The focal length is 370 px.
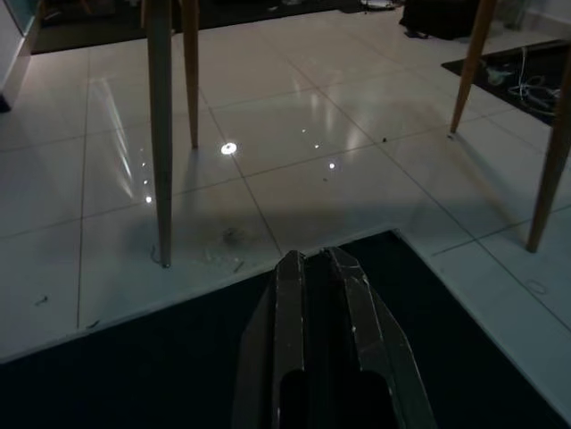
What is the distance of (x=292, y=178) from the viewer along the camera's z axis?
3.870 feet

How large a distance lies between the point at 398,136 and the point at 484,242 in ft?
1.755

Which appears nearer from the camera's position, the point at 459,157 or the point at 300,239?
the point at 300,239

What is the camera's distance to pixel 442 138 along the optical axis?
1.348 metres

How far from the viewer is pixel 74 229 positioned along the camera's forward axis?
1016mm

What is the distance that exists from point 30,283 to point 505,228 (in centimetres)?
127.1

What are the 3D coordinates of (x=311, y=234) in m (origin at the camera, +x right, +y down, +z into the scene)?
(0.064, 0.056, 1.003)

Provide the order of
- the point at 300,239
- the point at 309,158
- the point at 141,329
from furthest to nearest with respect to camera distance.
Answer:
the point at 309,158 > the point at 300,239 > the point at 141,329

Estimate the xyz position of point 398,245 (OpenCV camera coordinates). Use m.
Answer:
(0.295, 0.083, 0.974)

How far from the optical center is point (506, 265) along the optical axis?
3.058ft

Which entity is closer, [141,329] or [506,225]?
[141,329]

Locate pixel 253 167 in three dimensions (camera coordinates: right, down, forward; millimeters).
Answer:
(-118, -157, 1221)

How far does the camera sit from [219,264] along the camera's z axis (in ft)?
3.044

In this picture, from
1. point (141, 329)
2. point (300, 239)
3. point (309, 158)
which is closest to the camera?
point (141, 329)

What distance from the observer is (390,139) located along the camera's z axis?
1339 mm

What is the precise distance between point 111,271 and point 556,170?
1.111 m

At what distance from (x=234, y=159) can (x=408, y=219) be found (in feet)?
1.995

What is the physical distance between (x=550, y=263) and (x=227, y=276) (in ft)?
2.749

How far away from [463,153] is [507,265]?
0.496 metres

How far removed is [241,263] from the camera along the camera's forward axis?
0.933 m

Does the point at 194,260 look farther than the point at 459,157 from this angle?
No

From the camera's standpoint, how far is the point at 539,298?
2.846 feet

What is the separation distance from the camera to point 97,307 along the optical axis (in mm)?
845
